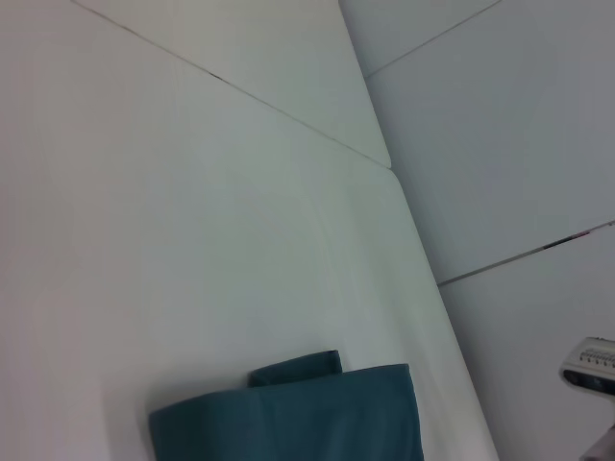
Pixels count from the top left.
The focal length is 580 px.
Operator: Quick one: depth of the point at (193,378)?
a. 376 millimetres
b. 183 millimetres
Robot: a
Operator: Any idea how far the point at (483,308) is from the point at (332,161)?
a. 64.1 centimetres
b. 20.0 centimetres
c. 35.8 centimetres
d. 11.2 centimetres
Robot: c
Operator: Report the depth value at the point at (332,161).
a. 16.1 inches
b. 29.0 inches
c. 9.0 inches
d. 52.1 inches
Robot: b
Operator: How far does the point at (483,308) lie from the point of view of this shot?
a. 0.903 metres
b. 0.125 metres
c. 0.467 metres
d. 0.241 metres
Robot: a
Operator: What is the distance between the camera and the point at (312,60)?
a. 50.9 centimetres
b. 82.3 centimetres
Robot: b
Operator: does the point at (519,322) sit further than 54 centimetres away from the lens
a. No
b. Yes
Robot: b
